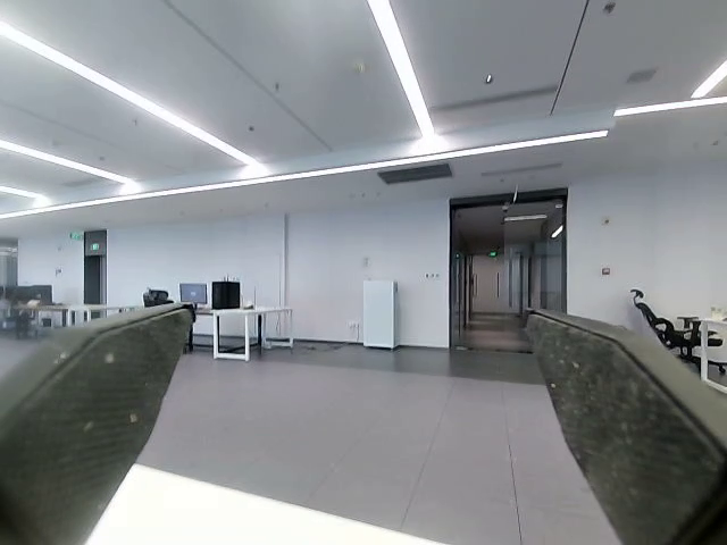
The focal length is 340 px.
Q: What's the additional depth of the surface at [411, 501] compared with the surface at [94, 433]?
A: Close to 143.1 centimeters.
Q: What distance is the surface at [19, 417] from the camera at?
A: Depth: 5.9 centimeters.
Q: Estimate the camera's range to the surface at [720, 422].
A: 5.6 centimeters.
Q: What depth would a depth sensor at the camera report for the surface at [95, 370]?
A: It's about 7.1 centimeters away.
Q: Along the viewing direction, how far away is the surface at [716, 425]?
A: Looks like 5.6 centimeters.
